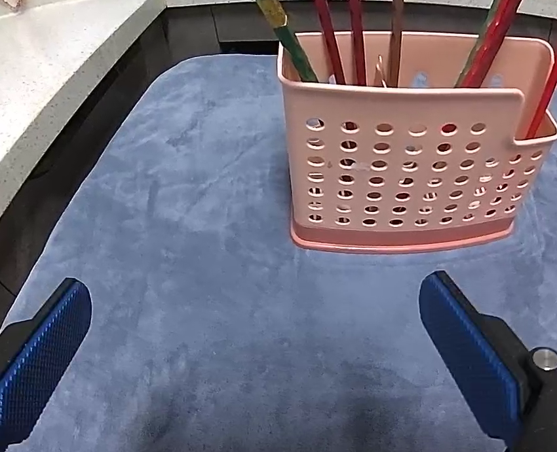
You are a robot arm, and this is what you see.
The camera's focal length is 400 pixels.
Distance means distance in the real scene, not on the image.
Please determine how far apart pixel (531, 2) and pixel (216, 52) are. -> approximately 557 mm
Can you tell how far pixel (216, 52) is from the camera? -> approximately 665 mm
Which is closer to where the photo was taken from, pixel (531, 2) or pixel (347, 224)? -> pixel (347, 224)
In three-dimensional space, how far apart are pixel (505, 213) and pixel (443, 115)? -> approximately 126 mm
